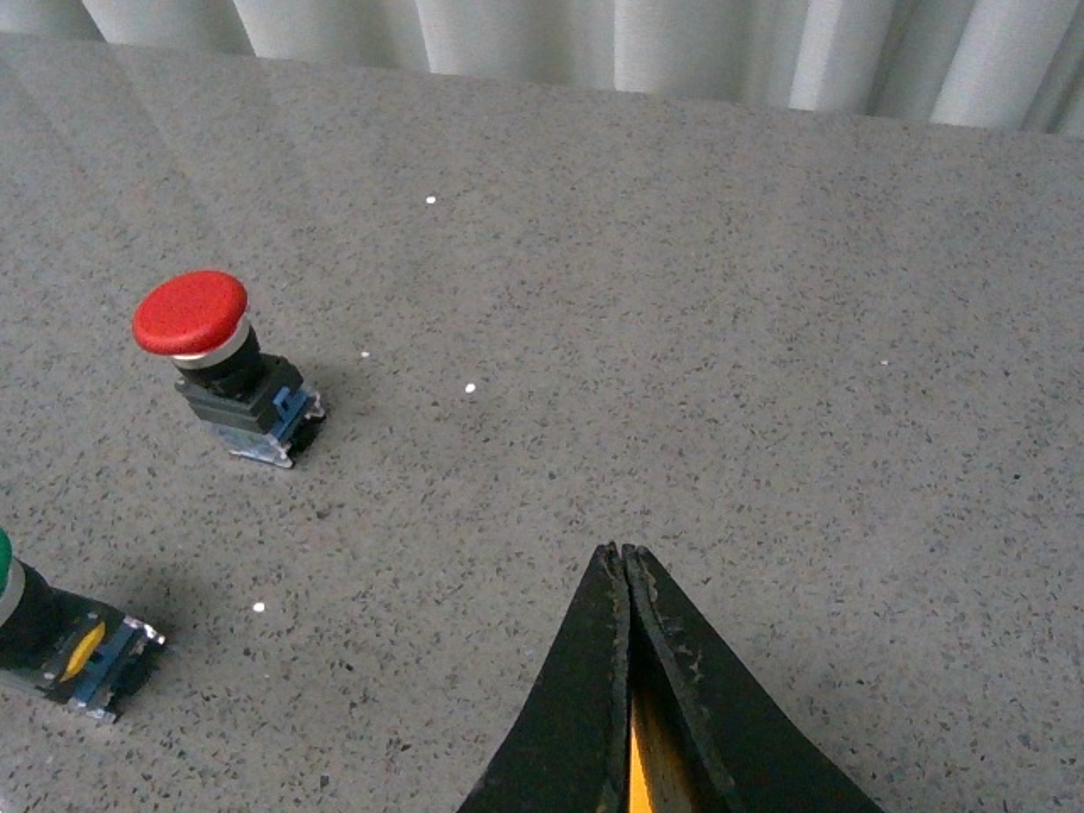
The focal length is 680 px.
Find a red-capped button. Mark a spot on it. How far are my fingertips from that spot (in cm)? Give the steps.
Where the fingertips would meet: pixel (595, 566), depth ≈ 10.0 cm
Red-capped button: pixel (190, 314), depth ≈ 22.2 cm
Ahead = object depth - fingertip depth = 22.2 - 10.0 = 12.2 cm
Right of the fingertips ≈ -12.5 cm
Down from the fingertips ≈ -5.6 cm
Distance = sqrt(ahead^2 + right^2 + down^2) = sqrt(12.2^2 + (-12.5)^2 + (-5.6)^2) = 18.3 cm
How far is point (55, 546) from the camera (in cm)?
26.3
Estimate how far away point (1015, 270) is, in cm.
30.8
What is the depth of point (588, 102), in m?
0.43
